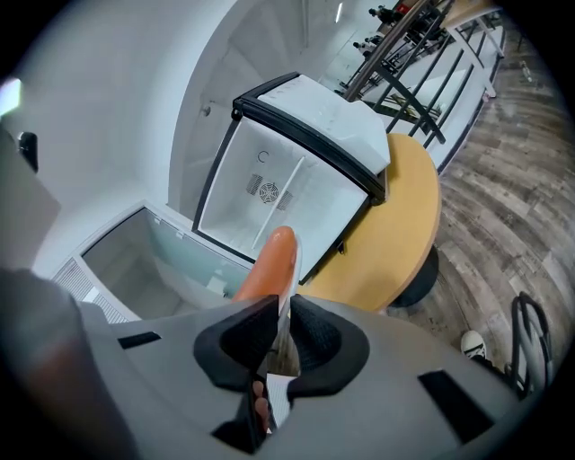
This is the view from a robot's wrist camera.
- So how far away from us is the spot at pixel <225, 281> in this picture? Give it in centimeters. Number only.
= 167.1
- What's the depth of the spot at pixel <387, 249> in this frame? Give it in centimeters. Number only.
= 27.7
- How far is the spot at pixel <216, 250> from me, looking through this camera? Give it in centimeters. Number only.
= 134.3
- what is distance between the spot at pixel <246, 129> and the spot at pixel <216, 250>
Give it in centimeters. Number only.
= 130.2
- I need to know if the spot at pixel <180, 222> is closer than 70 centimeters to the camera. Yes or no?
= no
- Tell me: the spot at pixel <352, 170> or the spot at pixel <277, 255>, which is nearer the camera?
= spot at pixel <277, 255>
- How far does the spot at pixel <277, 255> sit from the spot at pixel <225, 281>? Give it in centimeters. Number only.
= 188.5
